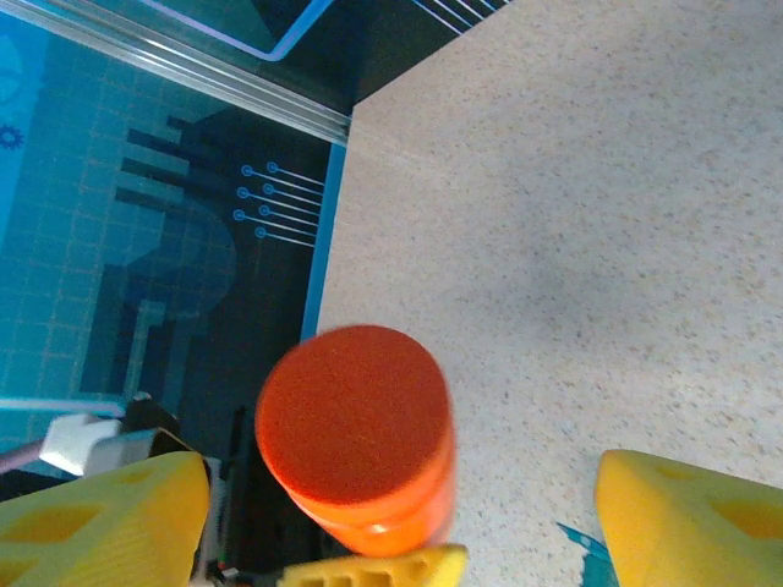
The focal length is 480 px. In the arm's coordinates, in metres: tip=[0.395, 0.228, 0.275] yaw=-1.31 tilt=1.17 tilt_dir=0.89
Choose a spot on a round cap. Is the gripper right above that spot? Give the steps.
Round cap: pixel (349, 417)
Where the gripper would land: right of the image
Offset right in the image ≈ -0.027 m
Offset up in the image ≈ 0.014 m
Image right, in the arm's axes = (cos(yaw), sin(yaw)) = (cos(-1.31), sin(-1.31)) = (0.258, -0.966)
Image up, in the arm's axes = (-sin(yaw), cos(yaw)) = (0.966, 0.258)
Move = offset right × image right + offset up × image up = -0.027 × (0.258, -0.966) + 0.014 × (0.966, 0.258) = (0.007, 0.030) m
Target = tip + move = (0.395, 0.228) + (0.007, 0.030) = (0.402, 0.258) m
Length of the move = √(0.007² + 0.030²) = 0.031 m
Lined up (within 0.02 m)? 0.031 ≥ 0.02, so no
